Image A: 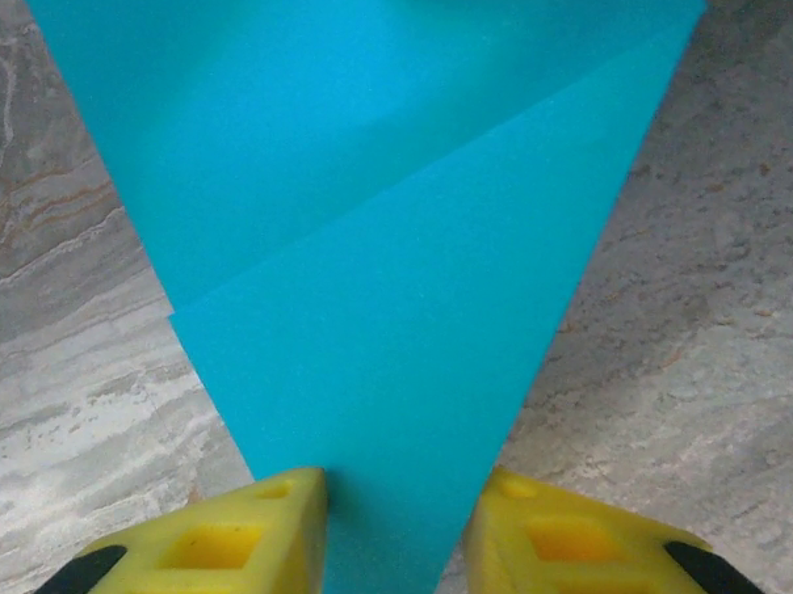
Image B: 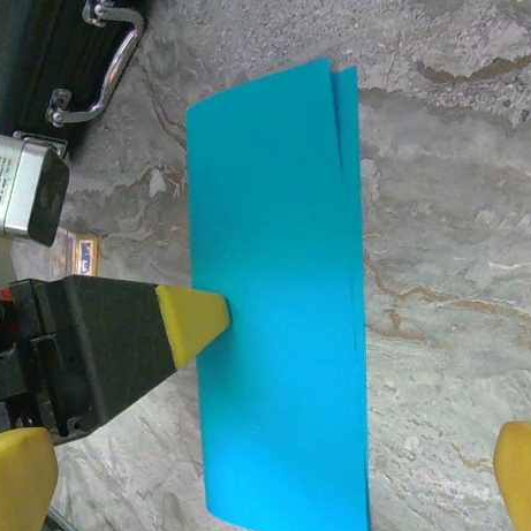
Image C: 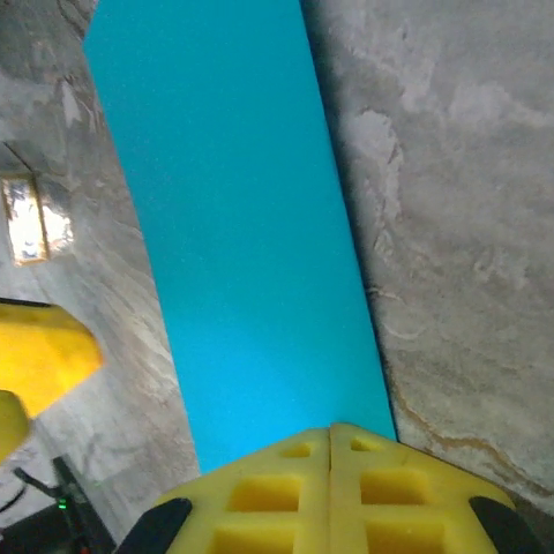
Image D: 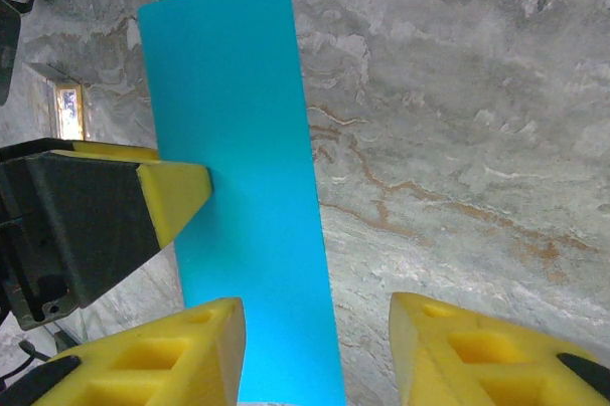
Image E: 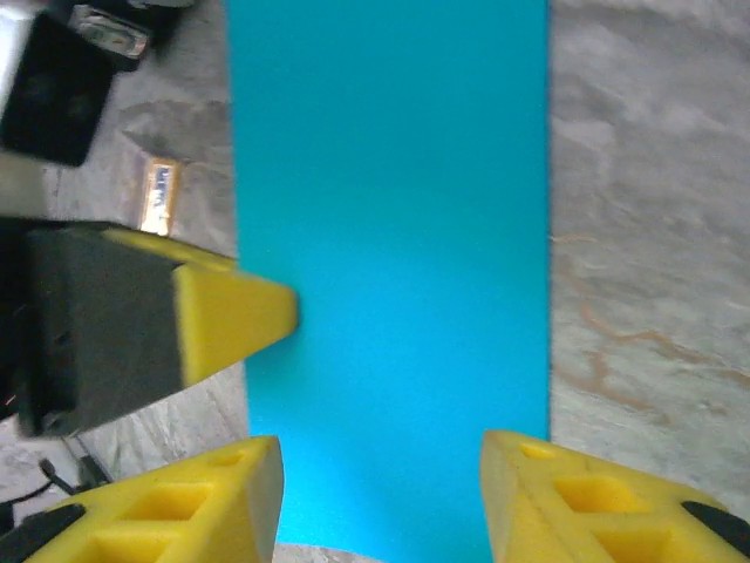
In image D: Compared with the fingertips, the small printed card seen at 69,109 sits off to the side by 195 mm to the left.
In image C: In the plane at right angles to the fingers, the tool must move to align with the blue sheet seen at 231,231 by 23 mm to the left and 36 mm up.
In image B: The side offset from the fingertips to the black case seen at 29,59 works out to 161 mm to the left.
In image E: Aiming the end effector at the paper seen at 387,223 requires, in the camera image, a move up.
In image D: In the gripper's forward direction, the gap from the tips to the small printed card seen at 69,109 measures 233 mm.
